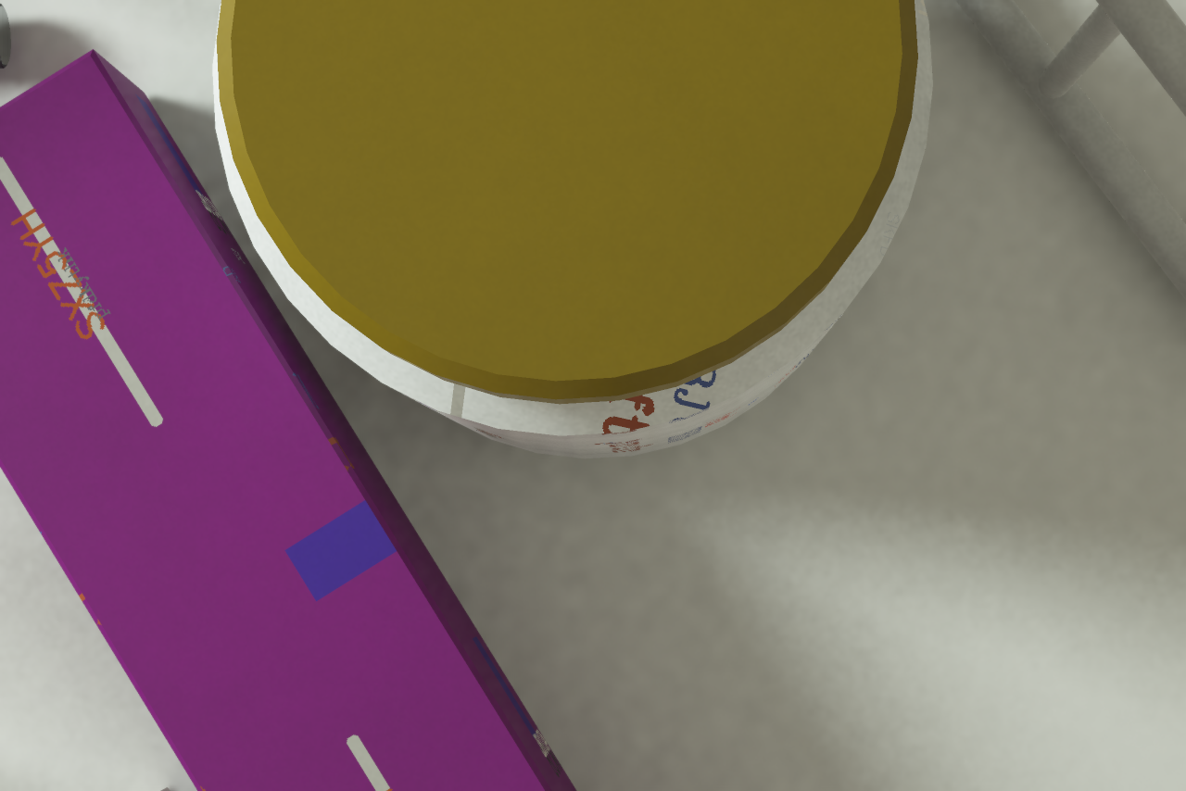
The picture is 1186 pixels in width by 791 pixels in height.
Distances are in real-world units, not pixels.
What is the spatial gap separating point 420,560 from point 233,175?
9.6 centimetres

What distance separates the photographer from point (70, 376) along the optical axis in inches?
15.34

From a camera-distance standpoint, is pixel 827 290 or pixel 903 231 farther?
pixel 903 231

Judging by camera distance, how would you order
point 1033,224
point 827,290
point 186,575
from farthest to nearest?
point 1033,224
point 186,575
point 827,290

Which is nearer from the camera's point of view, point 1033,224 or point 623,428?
point 623,428

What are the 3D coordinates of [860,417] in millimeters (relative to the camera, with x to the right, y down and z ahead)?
(43, 4, 427)

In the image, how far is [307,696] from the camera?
1.267 ft

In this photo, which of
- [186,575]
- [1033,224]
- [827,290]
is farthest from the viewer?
[1033,224]

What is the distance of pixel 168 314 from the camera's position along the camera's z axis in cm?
39.0

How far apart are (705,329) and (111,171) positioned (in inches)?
4.90

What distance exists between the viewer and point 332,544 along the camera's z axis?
15.25 inches

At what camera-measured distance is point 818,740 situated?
42.4 cm

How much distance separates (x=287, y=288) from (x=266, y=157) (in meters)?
0.02

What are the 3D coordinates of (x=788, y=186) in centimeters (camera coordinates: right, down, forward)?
(2.2, -2.4, 30.3)

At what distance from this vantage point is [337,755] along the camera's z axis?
15.19 inches

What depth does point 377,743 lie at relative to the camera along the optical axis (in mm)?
386

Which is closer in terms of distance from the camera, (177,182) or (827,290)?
(827,290)

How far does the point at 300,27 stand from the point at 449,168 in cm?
2.4

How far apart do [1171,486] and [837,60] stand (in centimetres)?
14.7

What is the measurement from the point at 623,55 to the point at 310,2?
3.6 cm

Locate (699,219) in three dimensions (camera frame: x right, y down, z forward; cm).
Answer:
(1.2, -2.0, 30.3)

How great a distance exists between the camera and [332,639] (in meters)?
0.39

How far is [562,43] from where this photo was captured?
0.30 metres
